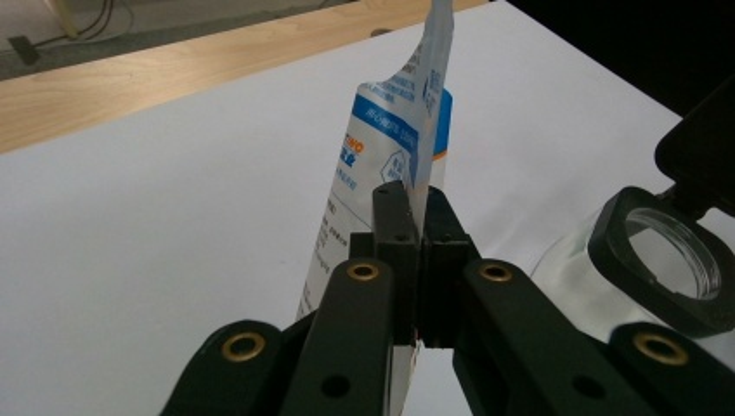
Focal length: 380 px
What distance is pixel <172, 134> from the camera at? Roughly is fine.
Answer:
Around 27 cm.
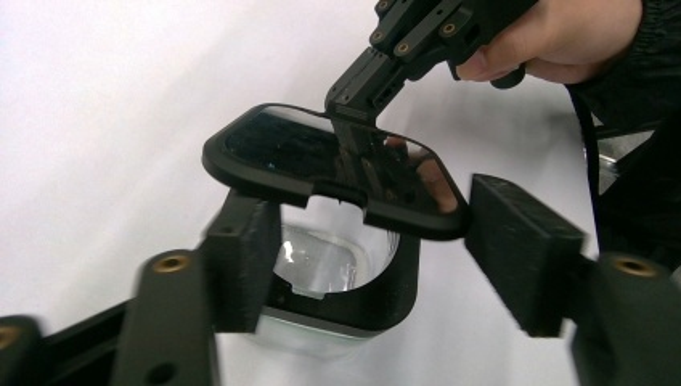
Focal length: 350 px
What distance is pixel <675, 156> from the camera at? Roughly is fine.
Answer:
Around 36 cm.
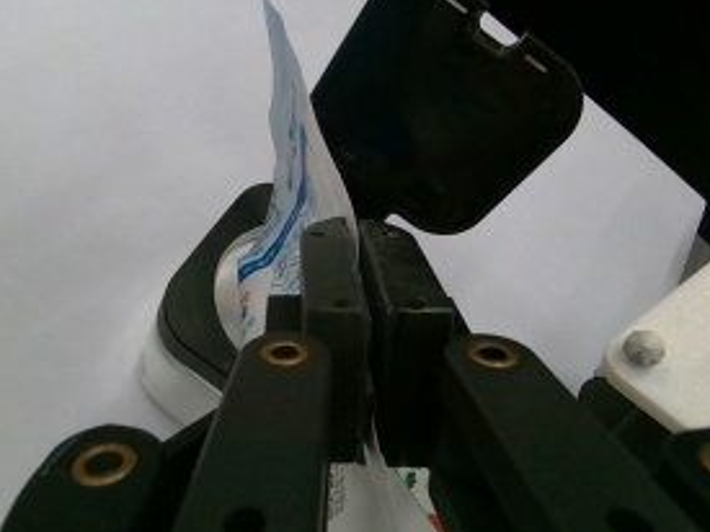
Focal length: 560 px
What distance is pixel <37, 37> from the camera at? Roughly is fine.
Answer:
Around 28 cm.
